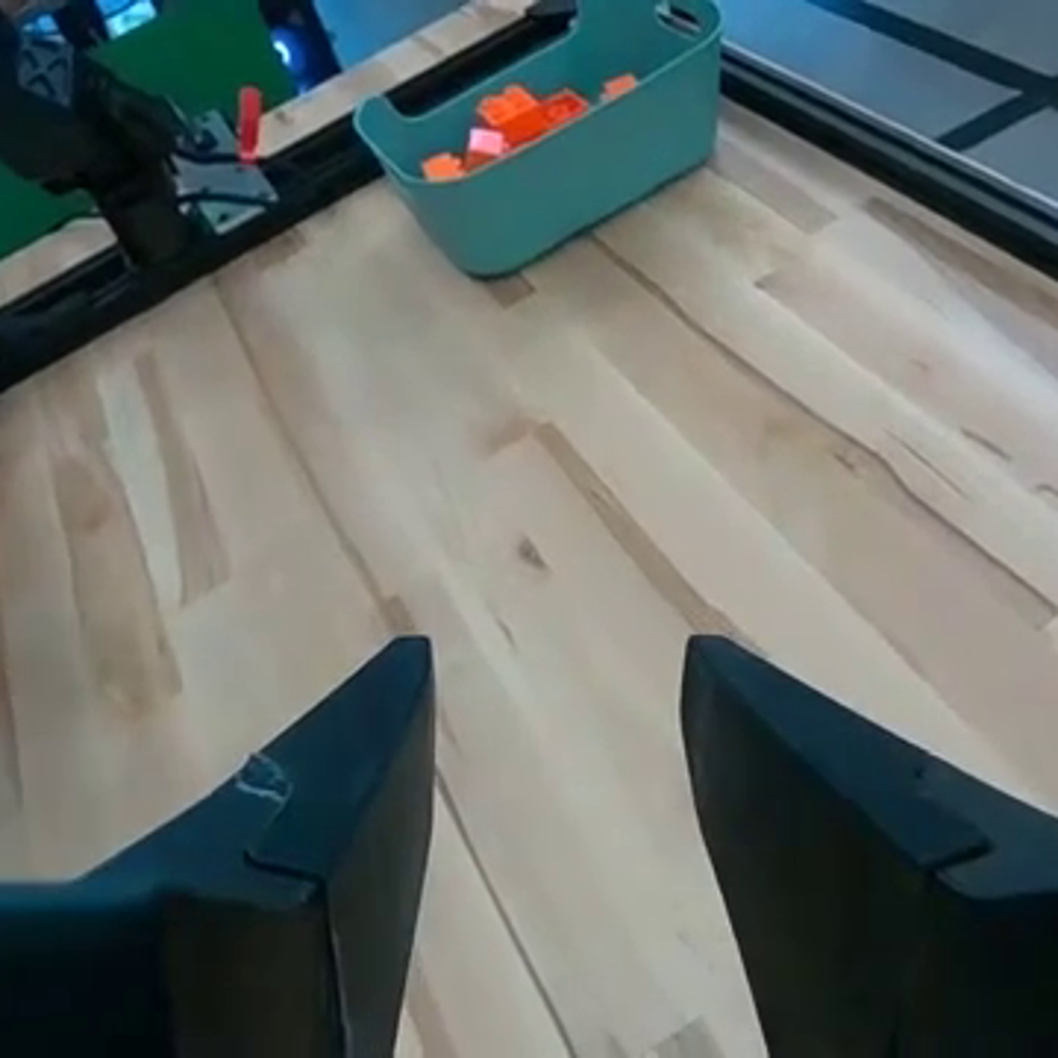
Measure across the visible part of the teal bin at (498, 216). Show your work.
Real size ≈ 18.9 cm
Edges: (405, 201), (719, 61)
Size in the image = sqrt((719 - 405)^2 + (201 - 61)^2) = 344 px
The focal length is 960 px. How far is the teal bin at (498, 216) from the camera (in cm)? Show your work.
Distance from the camera = focal length * real size / size in the image = 960 * 18.9 / 344 = 52.7 cm
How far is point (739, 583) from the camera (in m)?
0.396
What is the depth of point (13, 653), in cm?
50.0
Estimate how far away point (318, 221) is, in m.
0.677
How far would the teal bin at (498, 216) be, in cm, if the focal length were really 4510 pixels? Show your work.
Distance from the camera = focal length * real size / size in the image = 4510 * 18.9 / 344 = 247.8 cm
